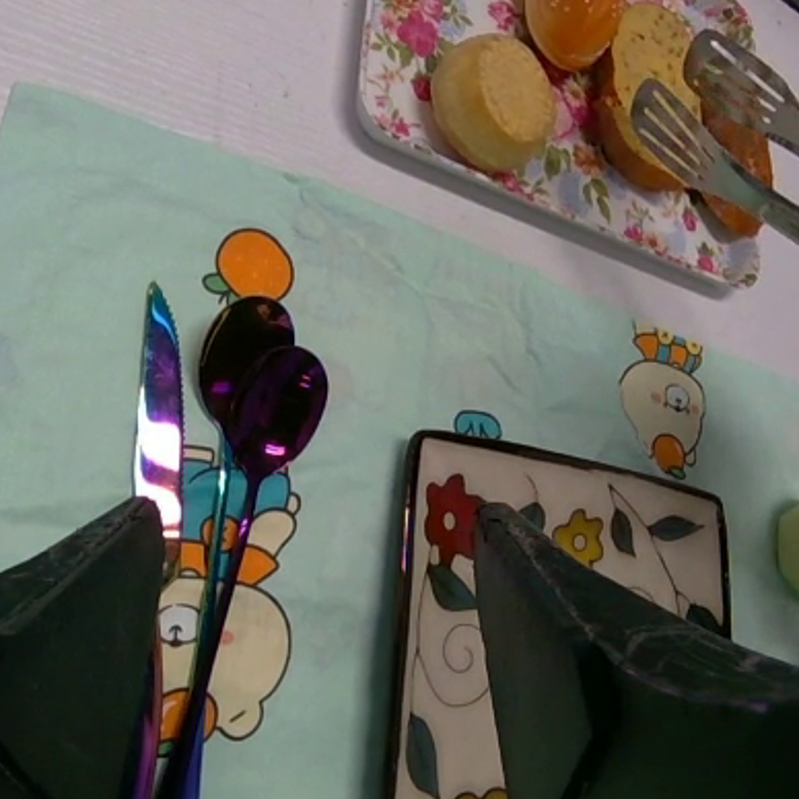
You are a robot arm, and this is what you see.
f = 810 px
What's the straight-line gap from fingertip to the knife at pixel (157,460) (centimeters)?
18.0
Along the approach axis only, how far from the fingertips to the bread at pixel (495,112) (centimeters)?
27.7
Does the end effector need a leftward or rightward shift to align with the bread at pixel (495,112)?
right
